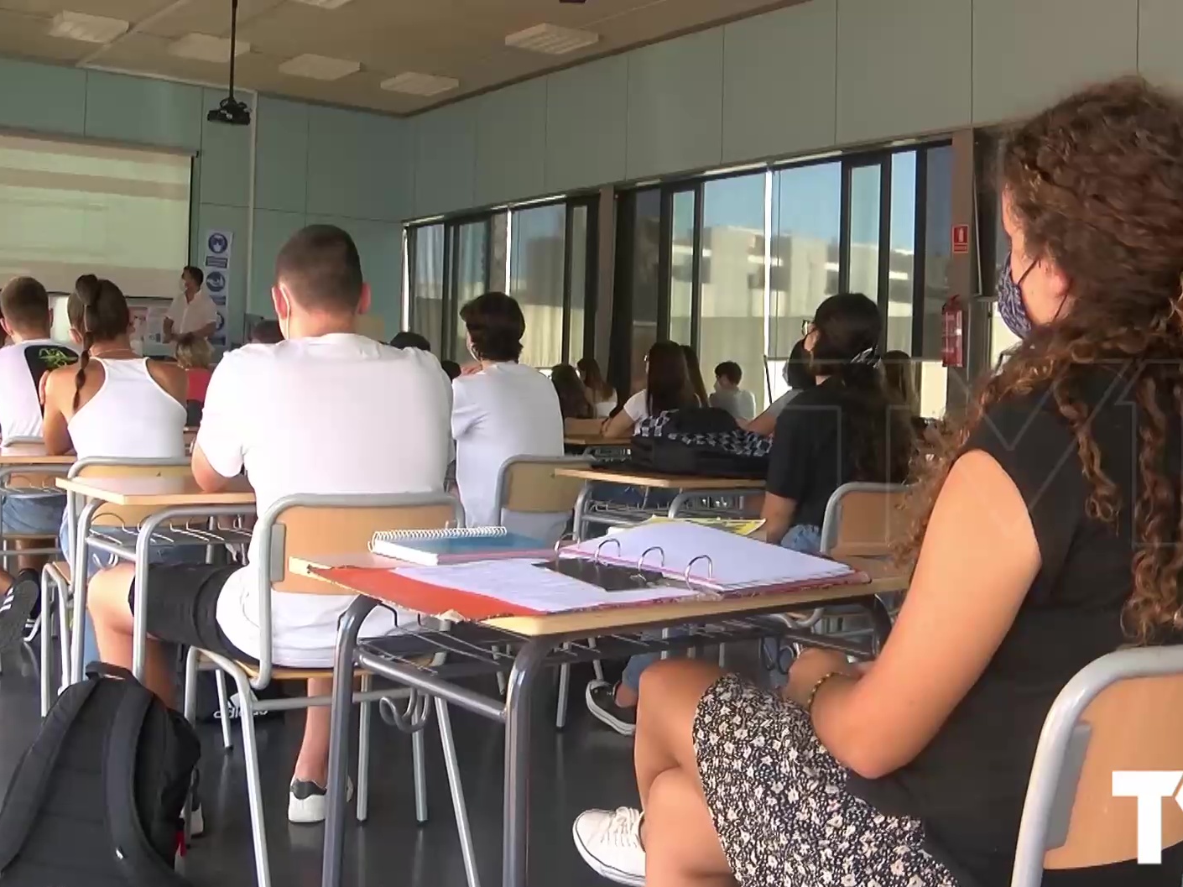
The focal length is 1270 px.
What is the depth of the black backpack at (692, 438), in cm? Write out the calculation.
Opposite edges: (632, 437), (771, 444)
Real size: about 37.7 cm
Size in the image = sqrt((771 - 632)^2 + (444 - 437)^2) = 139 px
Distance = focal length * real size / size in the image = 1270 * 37.7 / 139 = 344.5 cm
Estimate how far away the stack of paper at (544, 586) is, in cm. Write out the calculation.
Opposite edges: (393, 571), (696, 594)
Real size: about 32.4 cm
Size in the image = sqrt((696 - 393)^2 + (594 - 571)^2) = 304 px
Distance = focal length * real size / size in the image = 1270 * 32.4 / 304 = 135.4 cm
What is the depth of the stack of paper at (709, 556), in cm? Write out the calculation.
Opposite edges: (560, 550), (858, 576)
Real size: about 34.6 cm
Size in the image = sqrt((858 - 560)^2 + (576 - 550)^2) = 299 px
Distance = focal length * real size / size in the image = 1270 * 34.6 / 299 = 147.0 cm
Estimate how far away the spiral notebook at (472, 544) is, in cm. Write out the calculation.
Opposite edges: (370, 550), (548, 544)
Real size: about 22.4 cm
Size in the image = sqrt((548 - 370)^2 + (550 - 544)^2) = 178 px
Distance = focal length * real size / size in the image = 1270 * 22.4 / 178 = 159.8 cm
